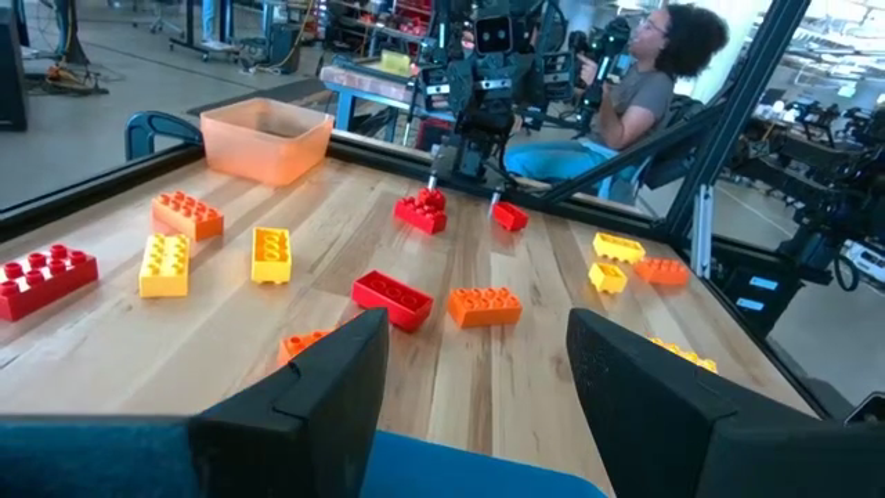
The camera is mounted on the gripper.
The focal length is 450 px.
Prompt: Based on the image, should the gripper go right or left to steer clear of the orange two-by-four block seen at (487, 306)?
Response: left

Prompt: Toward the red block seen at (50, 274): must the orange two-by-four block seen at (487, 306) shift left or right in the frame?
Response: left

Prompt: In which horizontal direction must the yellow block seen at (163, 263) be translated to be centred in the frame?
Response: right

